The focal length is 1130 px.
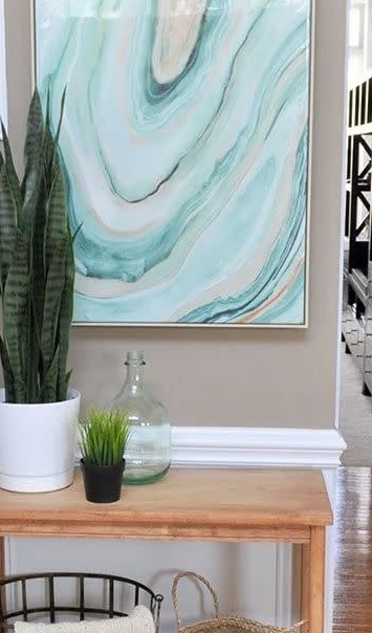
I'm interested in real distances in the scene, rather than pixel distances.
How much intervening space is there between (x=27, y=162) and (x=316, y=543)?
87cm

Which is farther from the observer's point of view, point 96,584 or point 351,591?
point 351,591

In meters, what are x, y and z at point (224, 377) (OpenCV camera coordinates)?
(0.08, 0.13, 2.30)

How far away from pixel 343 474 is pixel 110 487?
8.44 feet

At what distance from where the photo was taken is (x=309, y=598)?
2.05m

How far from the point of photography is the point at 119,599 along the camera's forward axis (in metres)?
2.40

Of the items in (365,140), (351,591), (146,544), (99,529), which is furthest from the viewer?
(365,140)

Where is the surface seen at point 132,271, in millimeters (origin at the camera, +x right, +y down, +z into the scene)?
(-106, -88, 2244)

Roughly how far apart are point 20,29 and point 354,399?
393 centimetres

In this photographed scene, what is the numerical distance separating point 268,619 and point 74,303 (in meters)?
0.79

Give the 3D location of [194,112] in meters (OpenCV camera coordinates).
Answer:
(0.02, -0.39, 2.19)

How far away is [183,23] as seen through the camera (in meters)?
2.18

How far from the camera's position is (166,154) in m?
2.21

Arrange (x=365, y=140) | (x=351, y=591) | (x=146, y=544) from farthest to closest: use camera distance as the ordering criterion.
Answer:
(x=365, y=140) → (x=351, y=591) → (x=146, y=544)

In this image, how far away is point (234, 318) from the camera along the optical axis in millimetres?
2250

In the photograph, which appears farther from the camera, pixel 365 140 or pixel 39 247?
pixel 365 140

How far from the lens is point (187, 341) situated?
2293mm

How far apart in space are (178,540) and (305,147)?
31.2 inches

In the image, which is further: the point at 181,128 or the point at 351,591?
the point at 351,591

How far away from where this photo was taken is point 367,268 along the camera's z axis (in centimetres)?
681

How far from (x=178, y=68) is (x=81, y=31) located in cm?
20

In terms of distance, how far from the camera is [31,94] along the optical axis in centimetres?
223

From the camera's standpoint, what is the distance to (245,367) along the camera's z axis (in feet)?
7.53
